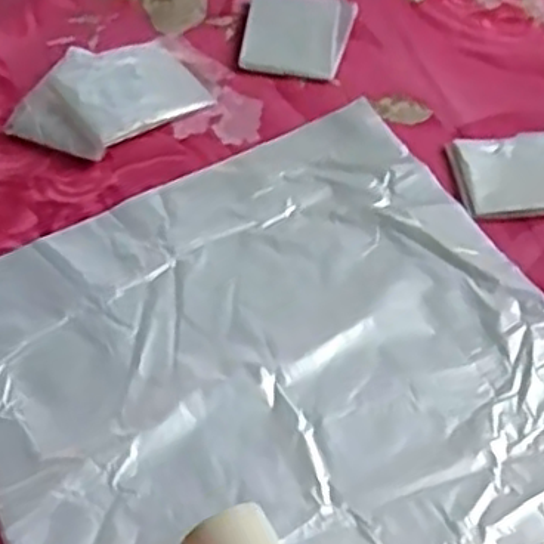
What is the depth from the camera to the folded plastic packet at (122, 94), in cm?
56.4
